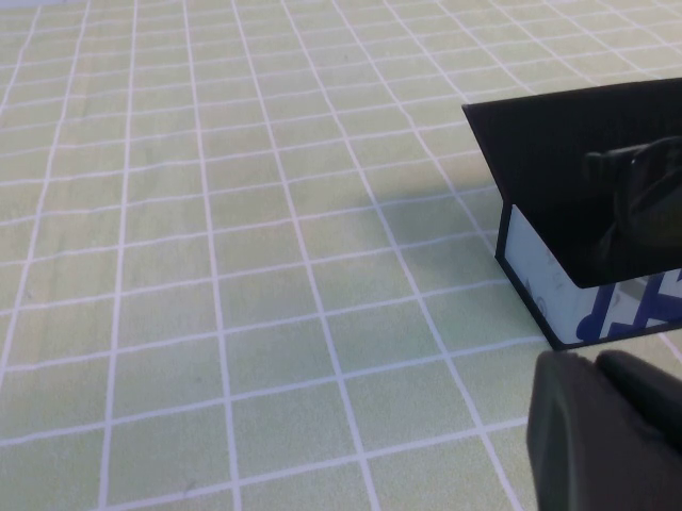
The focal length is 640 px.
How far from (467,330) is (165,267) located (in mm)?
158

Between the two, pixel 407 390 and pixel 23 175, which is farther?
pixel 23 175

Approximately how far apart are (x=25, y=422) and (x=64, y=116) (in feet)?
0.92

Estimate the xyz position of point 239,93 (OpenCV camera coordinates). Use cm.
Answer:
(-7.5, -13.1, 49.3)

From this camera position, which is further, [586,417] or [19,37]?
[19,37]

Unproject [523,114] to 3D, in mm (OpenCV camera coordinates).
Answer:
(82, -66, 284)

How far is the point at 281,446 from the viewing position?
0.821 feet

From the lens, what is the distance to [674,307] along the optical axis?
27.8 centimetres

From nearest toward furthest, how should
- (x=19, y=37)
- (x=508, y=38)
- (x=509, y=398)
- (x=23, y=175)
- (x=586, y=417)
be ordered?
(x=586, y=417) → (x=509, y=398) → (x=23, y=175) → (x=508, y=38) → (x=19, y=37)

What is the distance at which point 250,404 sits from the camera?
0.875 feet

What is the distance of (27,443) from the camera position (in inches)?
10.13

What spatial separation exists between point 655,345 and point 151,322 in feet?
0.75

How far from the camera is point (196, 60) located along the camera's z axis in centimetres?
54.6

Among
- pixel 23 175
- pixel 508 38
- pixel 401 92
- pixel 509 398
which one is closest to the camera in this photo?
pixel 509 398

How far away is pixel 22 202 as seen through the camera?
15.37 inches

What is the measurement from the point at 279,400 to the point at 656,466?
204 mm

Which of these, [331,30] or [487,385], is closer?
[487,385]

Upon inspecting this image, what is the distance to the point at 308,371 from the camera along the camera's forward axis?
27.9cm

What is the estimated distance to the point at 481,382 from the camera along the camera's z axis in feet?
0.89

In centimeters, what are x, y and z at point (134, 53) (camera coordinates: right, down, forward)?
(-17.6, -18.2, 56.3)

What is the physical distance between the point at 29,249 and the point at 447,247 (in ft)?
0.74

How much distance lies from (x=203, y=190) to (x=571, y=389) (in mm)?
326

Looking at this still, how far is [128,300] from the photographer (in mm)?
319
